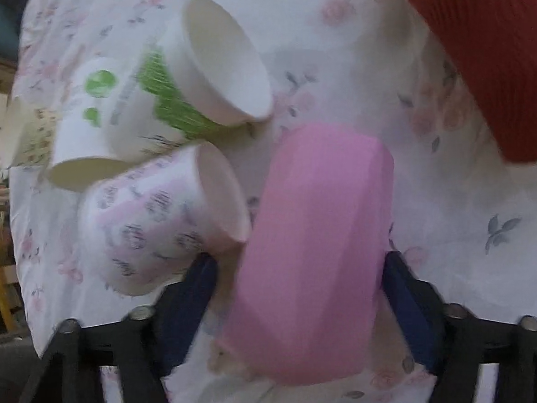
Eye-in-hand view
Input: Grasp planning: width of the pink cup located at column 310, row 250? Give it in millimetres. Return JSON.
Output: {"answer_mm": 51}
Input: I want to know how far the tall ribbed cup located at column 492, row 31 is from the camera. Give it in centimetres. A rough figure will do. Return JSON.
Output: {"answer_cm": 7}
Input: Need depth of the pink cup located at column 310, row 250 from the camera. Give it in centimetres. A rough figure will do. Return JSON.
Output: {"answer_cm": 9}
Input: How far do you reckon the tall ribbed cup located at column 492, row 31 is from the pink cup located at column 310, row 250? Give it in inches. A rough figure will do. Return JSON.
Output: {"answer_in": 4}
